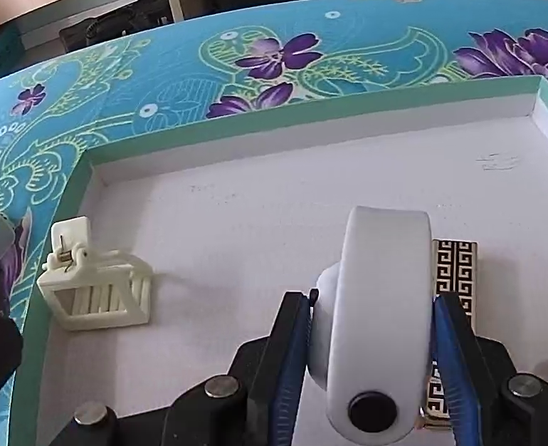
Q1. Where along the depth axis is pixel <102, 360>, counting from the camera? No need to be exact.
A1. 19 centimeters

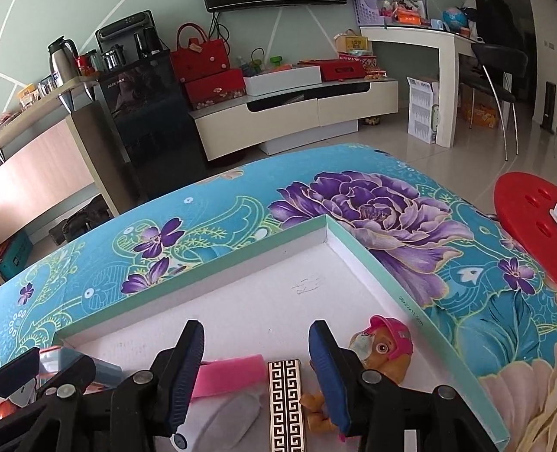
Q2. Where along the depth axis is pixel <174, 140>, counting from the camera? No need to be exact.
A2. 110 centimeters

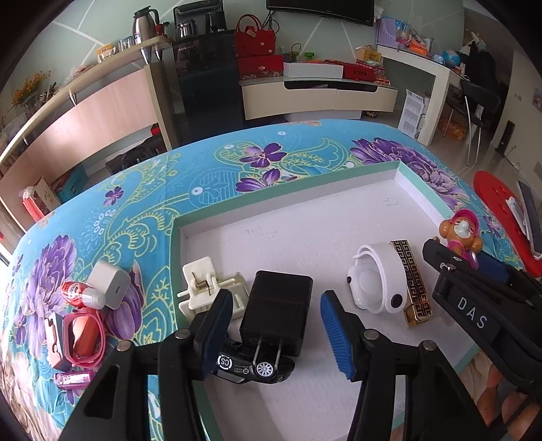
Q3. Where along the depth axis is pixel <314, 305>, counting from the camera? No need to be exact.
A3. 16 centimeters

